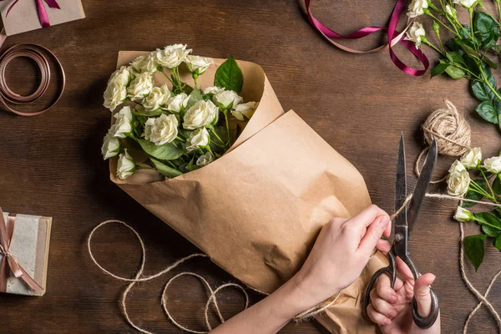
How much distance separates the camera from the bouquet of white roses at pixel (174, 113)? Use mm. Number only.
954
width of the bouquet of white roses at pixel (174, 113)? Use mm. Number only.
173
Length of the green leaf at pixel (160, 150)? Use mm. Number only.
52
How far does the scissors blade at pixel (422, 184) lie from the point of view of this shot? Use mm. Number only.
912
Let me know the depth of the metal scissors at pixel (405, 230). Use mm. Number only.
919
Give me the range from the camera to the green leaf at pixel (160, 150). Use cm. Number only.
95.4
